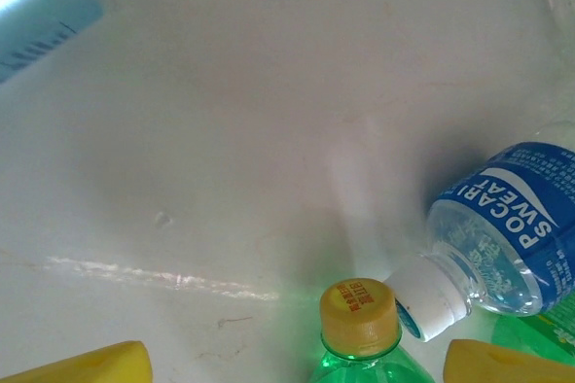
> Suppose the yellow cap located at (358, 306) is to be moved into the Pocari bottle located at (516, 228)'s column of the photo. Is the needed shift toward the right?
[a] yes
[b] no
a
> Approaching the yellow cap located at (358, 306) to sweep it apart from the Pocari bottle located at (516, 228): come at it from the left or right, in camera terms?
[a] left
[b] right
b
> If we cropped this photo down to only its left half, would the white cap located at (431, 303) still be in it?
[a] yes
[b] no
b
